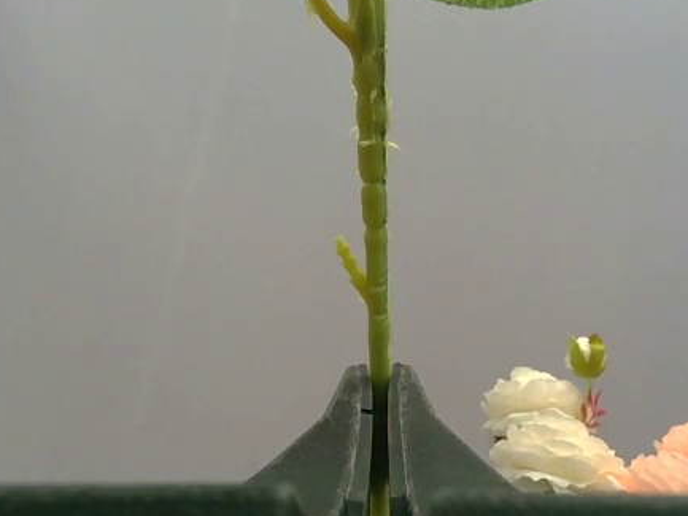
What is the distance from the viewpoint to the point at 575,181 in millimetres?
668

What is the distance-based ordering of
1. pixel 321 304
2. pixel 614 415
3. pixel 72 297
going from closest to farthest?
pixel 614 415 < pixel 321 304 < pixel 72 297

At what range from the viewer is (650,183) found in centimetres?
65.0

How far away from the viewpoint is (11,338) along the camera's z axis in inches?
31.33

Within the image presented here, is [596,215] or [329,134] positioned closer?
[596,215]

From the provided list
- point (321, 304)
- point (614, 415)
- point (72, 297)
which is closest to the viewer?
point (614, 415)

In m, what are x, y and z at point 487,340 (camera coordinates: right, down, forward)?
(0.155, 0.089, 0.661)

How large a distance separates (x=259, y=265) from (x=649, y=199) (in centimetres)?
43.7

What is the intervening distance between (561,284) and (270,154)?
36.5 cm

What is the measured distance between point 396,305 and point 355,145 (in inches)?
7.57

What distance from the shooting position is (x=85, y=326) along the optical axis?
0.774 m

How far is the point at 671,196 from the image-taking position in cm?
64.3

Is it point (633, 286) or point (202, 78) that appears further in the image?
point (202, 78)

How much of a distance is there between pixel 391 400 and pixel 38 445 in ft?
2.558

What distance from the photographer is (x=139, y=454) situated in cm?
73.5

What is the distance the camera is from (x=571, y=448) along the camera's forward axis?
327 mm

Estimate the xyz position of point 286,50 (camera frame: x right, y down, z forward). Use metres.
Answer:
(-0.067, -0.247, 0.767)

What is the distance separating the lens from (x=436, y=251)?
0.689 meters

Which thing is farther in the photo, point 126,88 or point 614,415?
point 126,88

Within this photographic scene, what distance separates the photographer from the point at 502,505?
0.032 meters

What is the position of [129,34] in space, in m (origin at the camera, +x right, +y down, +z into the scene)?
(-0.267, -0.279, 0.818)

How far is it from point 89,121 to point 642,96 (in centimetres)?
65.7

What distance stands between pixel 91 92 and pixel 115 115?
0.151 feet
